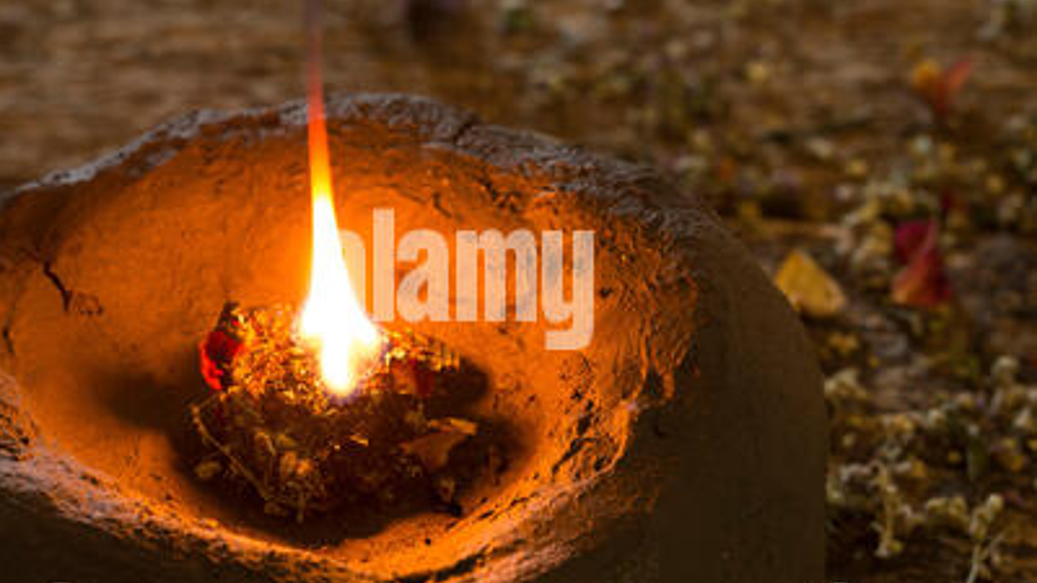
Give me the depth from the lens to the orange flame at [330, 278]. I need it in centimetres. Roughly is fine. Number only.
27

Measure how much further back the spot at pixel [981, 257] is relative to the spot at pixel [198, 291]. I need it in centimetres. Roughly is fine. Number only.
9

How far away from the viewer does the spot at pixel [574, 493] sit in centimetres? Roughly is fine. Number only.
25

